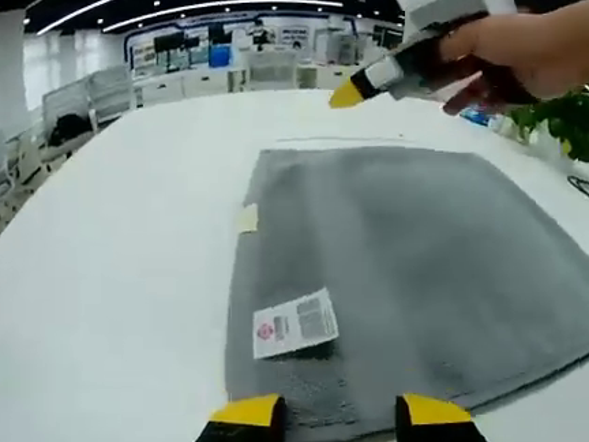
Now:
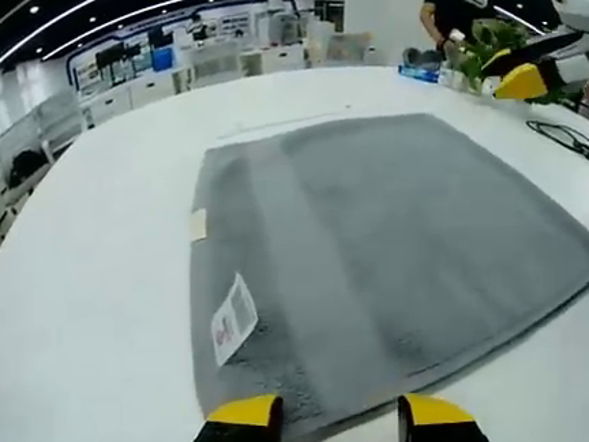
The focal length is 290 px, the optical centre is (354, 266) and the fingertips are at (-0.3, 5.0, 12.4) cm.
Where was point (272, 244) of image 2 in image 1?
[324, 253]
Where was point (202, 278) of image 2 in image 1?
[246, 271]
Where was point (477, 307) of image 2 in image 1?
[511, 345]
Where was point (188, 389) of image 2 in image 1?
[216, 381]
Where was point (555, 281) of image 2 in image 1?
[581, 332]
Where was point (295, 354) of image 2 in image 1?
[340, 363]
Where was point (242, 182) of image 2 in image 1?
[296, 187]
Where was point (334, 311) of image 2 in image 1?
[381, 328]
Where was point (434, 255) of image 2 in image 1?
[475, 292]
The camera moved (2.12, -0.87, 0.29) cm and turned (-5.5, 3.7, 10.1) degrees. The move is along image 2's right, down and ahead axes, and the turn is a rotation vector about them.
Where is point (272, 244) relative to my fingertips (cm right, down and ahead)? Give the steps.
Same point in image 1: (324, 253)
Lens distortion: too large to triangulate
Estimated depth ≈ 21.3 cm
Right of the camera ≈ -6.2 cm
Down from the camera ≈ -1.6 cm
Offset = (right, down, depth) − fingertips = (-6.2, -1.6, 21.3) − (-0.3, 5.0, 12.4) = (-5.9, -6.6, 8.9) cm
If I closed now, would that point be between the fingertips? no
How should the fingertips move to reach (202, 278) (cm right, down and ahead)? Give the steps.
Same point in image 1: (246, 271)
Lens distortion: too large to triangulate
Estimated depth ≈ 18.5 cm
Right of the camera ≈ -10.7 cm
Down from the camera ≈ 0.9 cm
Offset = (right, down, depth) − fingertips = (-10.7, 0.9, 18.5) − (-0.3, 5.0, 12.4) = (-10.4, -4.1, 6.1) cm
If I closed now, would that point be between the fingertips? no
